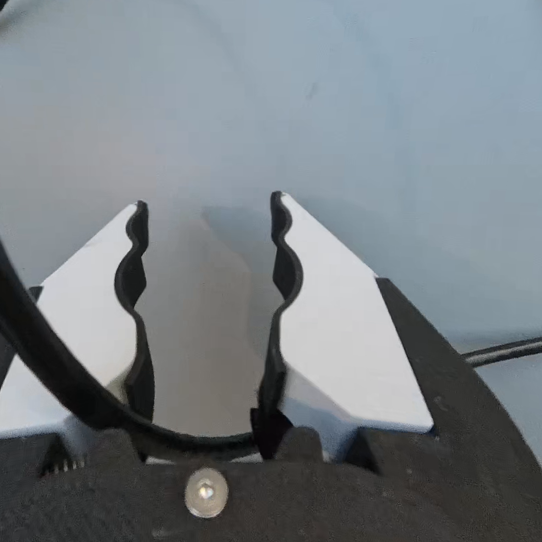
**Question:** i need the depth for the grey table at pixel <249, 57>
I need it in centimetres. Return JSON.
**Answer:** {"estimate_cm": 15.7}

**Question:** Is it the spot at pixel <189, 408> or the spot at pixel <467, 76> that's farther from the camera? Return JSON.
**Answer:** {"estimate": "spot at pixel <189, 408>"}

**Question:** Now determine: the spot at pixel <407, 355> or the spot at pixel <32, 175>, which is farther from the camera? Return JSON.
**Answer:** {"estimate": "spot at pixel <32, 175>"}

**Question:** Please tell me the depth of the spot at pixel <90, 203> as seen from the camera. I need it in centimetres. Return JSON.
**Answer:** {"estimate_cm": 18.0}

**Question:** how about the spot at pixel <104, 41>, is it farther than 30 centimetres from the camera
Return JSON.
**Answer:** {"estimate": false}

**Question:** Give me the depth of the spot at pixel <291, 156>. I need it in centimetres. Return JSON.
**Answer:** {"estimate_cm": 16.5}

**Question:** The grey table at pixel <249, 57> is how far from the spot at pixel <407, 355> (centimetres)? Return JSON.
**Answer:** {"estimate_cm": 14.0}

